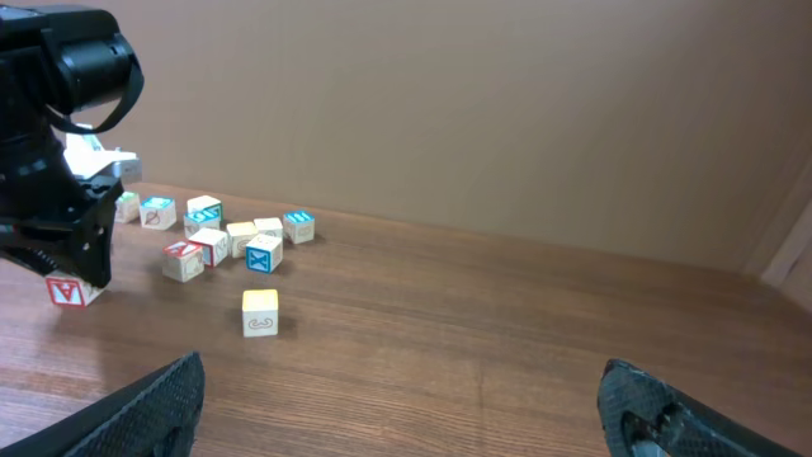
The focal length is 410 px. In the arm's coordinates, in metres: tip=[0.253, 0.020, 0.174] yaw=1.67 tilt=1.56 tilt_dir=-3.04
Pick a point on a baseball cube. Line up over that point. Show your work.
Baseball cube: pixel (241, 230)
Where the gripper would land: below the image
Error right in the image: about -0.169 m
Error up in the image: about 0.361 m
Image right, in the arm's axes = (cos(yaw), sin(yaw)) = (cos(1.67), sin(1.67)) = (-0.099, 0.995)
Image up, in the arm's axes = (-sin(yaw), cos(yaw)) = (-0.995, -0.099)
Move = error right * image right + error up * image up = -0.169 * (-0.099, 0.995) + 0.361 * (-0.995, -0.099) = (-0.342, -0.204) m
Target = tip + move = (0.253, 0.020) + (-0.342, -0.204) = (-0.089, -0.184) m
Distance to move = sqrt((-0.342)^2 + (-0.204)^2) = 0.398 m
Lined up before moving (within 0.02 m)? 0.398 >= 0.02, so no
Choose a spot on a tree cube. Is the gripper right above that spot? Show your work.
Tree cube: pixel (260, 300)
Where the gripper would land: below the image
Error right in the image: about -0.106 m
Error up in the image: about 0.233 m
Image right, in the arm's axes = (cos(yaw), sin(yaw)) = (cos(1.67), sin(1.67)) = (-0.099, 0.995)
Image up, in the arm's axes = (-sin(yaw), cos(yaw)) = (-0.995, -0.099)
Move = error right * image right + error up * image up = -0.106 * (-0.099, 0.995) + 0.233 * (-0.995, -0.099) = (-0.221, -0.129) m
Target = tip + move = (0.253, 0.020) + (-0.221, -0.129) = (0.032, -0.109) m
Distance to move = sqrt((-0.221)^2 + (-0.129)^2) = 0.256 m
Lined up (within 0.02 m)? 0.256 >= 0.02, so no
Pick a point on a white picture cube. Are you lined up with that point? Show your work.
White picture cube: pixel (209, 239)
Where the gripper would land: below the image
Error right in the image: about -0.193 m
Error up in the image: about 0.330 m
Image right, in the arm's axes = (cos(yaw), sin(yaw)) = (cos(1.67), sin(1.67)) = (-0.099, 0.995)
Image up, in the arm's axes = (-sin(yaw), cos(yaw)) = (-0.995, -0.099)
Move = error right * image right + error up * image up = -0.193 * (-0.099, 0.995) + 0.330 * (-0.995, -0.099) = (-0.309, -0.225) m
Target = tip + move = (0.253, 0.020) + (-0.309, -0.225) = (-0.056, -0.205) m
Distance to move = sqrt((-0.309)^2 + (-0.225)^2) = 0.382 m
Lined up (within 0.02 m)? 0.382 >= 0.02, so no
